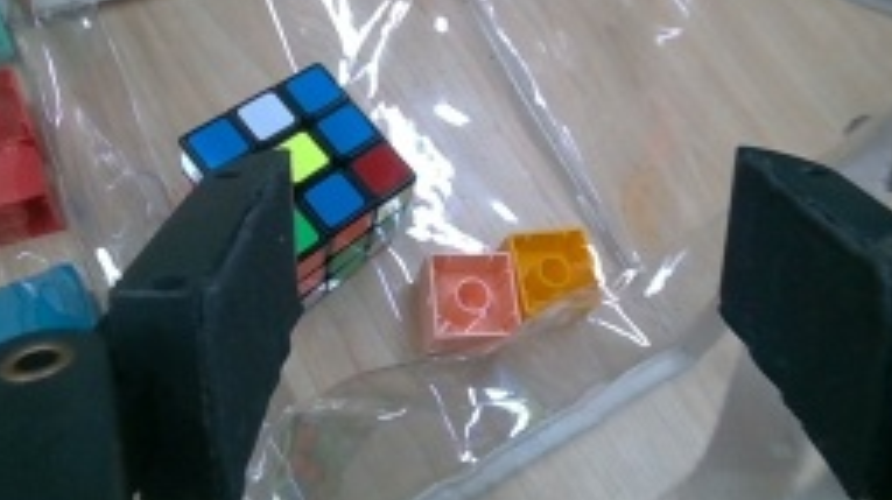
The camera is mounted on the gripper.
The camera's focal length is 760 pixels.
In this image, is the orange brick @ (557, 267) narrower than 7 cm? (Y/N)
Y
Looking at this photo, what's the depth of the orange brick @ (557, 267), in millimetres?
289
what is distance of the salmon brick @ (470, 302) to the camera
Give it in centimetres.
27.2
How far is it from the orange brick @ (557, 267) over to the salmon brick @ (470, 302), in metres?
0.039
